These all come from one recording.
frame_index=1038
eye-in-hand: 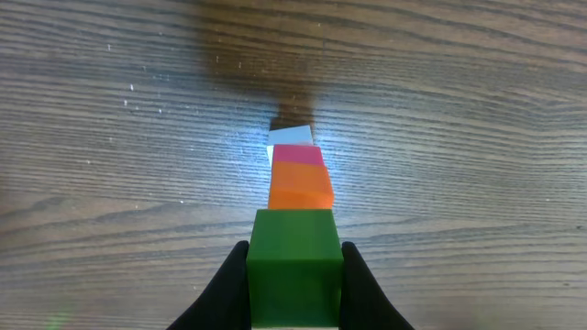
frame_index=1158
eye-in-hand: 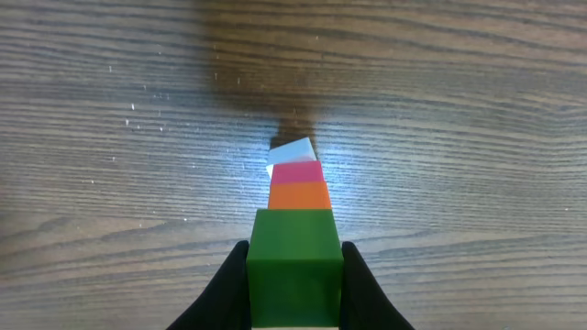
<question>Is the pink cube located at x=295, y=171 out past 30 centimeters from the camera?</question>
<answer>Nope.</answer>
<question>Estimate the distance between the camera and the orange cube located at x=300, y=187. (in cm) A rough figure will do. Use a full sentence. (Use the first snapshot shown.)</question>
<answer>Looking through the camera, the orange cube located at x=300, y=187 is about 13 centimeters away.</answer>
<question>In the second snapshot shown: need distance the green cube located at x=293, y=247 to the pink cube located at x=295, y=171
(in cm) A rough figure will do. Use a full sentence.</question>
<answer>As the crow flies, the green cube located at x=293, y=247 to the pink cube located at x=295, y=171 is 6 centimeters.</answer>
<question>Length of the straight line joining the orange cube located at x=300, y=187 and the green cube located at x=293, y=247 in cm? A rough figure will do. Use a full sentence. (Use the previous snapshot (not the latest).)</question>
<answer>The straight-line distance between the orange cube located at x=300, y=187 and the green cube located at x=293, y=247 is 4 centimeters.</answer>
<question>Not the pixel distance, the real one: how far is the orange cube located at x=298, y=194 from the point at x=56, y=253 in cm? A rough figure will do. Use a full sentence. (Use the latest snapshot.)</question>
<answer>Measured point to point, the orange cube located at x=298, y=194 and the point at x=56, y=253 are 21 centimeters apart.</answer>
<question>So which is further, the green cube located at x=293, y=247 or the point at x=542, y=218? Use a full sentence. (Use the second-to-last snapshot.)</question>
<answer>Given the green cube located at x=293, y=247 and the point at x=542, y=218, the farther one from the lens is the point at x=542, y=218.</answer>
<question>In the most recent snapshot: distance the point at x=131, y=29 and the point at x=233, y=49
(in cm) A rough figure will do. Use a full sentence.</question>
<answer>A straight line from the point at x=131, y=29 to the point at x=233, y=49 would be 5 centimeters long.</answer>
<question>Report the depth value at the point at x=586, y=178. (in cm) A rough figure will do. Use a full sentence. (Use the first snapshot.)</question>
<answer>Seen from the camera, the point at x=586, y=178 lies at a depth of 21 centimeters.</answer>
